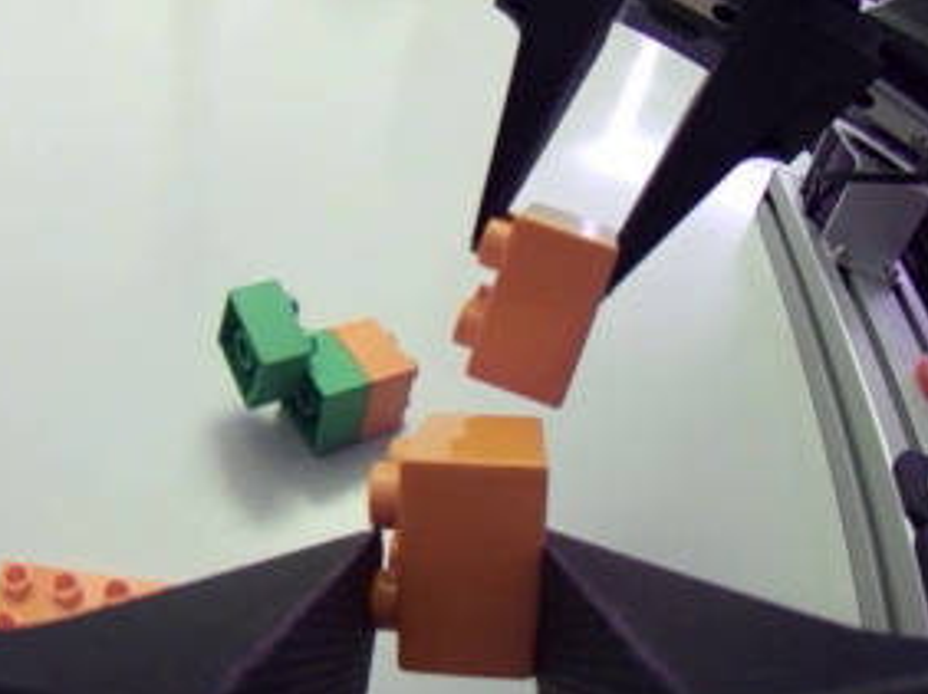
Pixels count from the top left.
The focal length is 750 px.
1. Cropping steadily from the right border, which object starts losing pixels first: the orange brick located at x=524, y=323 or the green brick located at x=261, y=327?
(A) the green brick
(B) the orange brick
(B) the orange brick
2. From the camera's perspective, is 'to the left of the green brick located at x=261, y=327' a wrong description of where the orange brick located at x=524, y=323 is?
(A) no
(B) yes
(B) yes
3. For a time-of-flight sensor at the lens, would the orange brick located at x=524, y=323 or the green brick located at x=261, y=327 return its echo earlier? Choose the orange brick located at x=524, y=323 or the green brick located at x=261, y=327.
(A) the orange brick
(B) the green brick
(A) the orange brick
